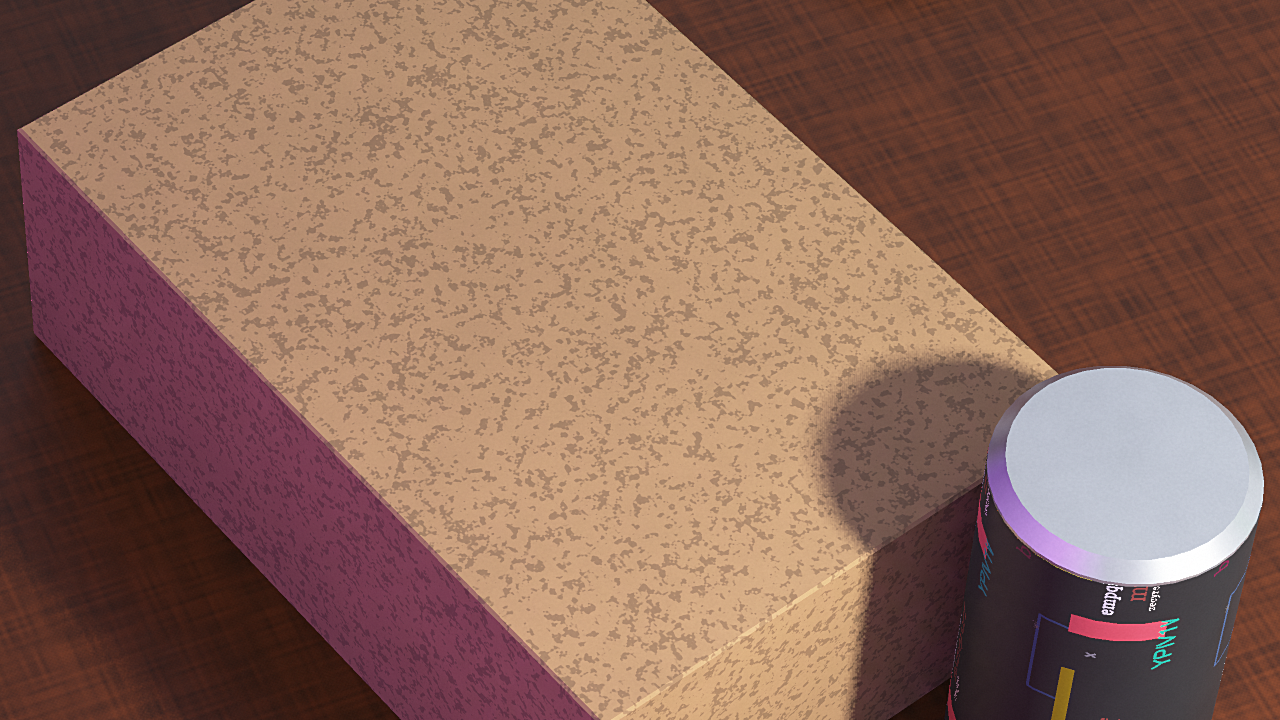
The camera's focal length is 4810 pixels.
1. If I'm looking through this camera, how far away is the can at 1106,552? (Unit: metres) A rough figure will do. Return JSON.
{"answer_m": 1.1}
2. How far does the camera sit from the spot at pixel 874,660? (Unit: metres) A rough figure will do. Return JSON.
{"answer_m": 1.2}
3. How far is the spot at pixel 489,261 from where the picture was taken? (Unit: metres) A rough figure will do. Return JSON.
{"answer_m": 1.2}
